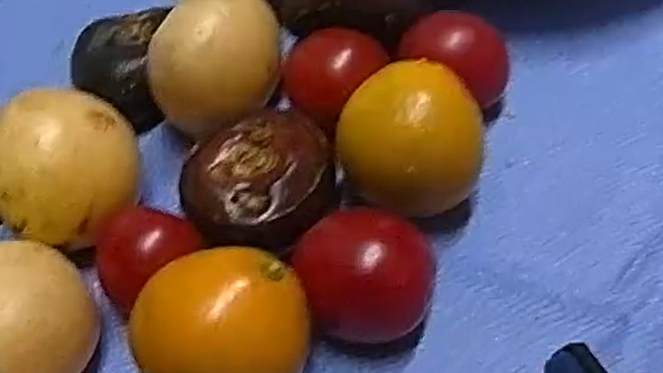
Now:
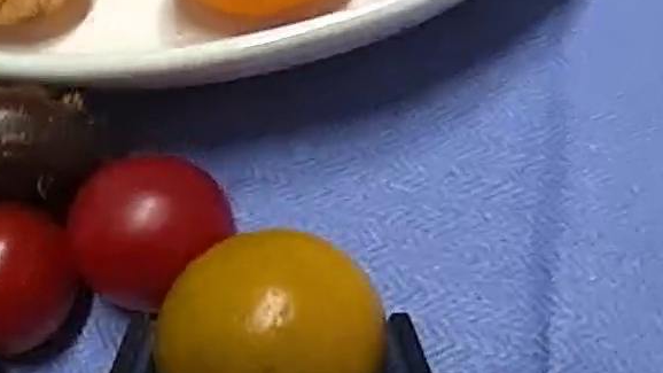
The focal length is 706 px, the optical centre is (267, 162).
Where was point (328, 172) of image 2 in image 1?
[548, 57]
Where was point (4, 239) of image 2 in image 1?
[349, 50]
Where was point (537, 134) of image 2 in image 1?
out of view
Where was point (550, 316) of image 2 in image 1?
out of view
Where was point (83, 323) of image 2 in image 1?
hidden
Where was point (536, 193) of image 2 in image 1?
out of view
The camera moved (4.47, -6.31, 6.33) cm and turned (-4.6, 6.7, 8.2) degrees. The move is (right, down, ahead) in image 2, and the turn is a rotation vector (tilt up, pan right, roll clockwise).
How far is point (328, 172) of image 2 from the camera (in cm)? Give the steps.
In image 1: (548, 57)
Lens distortion: too large to triangulate
Depth ≈ 15.2 cm
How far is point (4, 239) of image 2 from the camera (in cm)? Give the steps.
In image 1: (349, 50)
Lens distortion: too large to triangulate
Depth ≈ 12.6 cm
